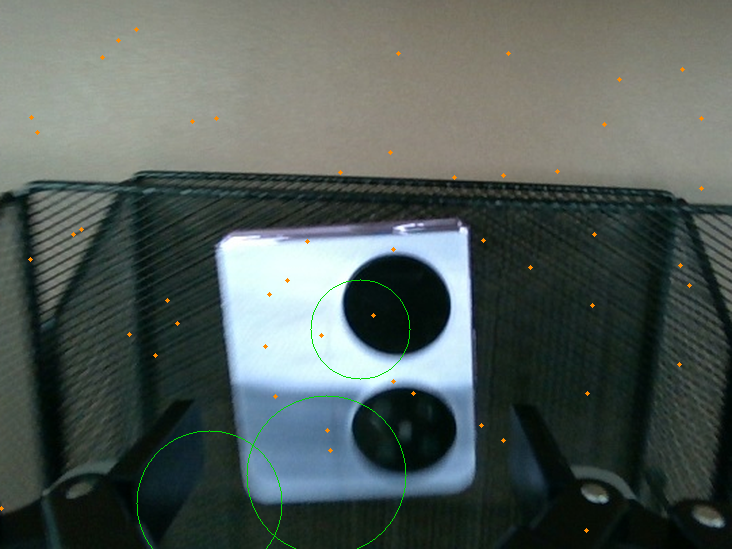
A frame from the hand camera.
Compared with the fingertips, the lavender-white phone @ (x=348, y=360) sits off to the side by 0.003 m left.
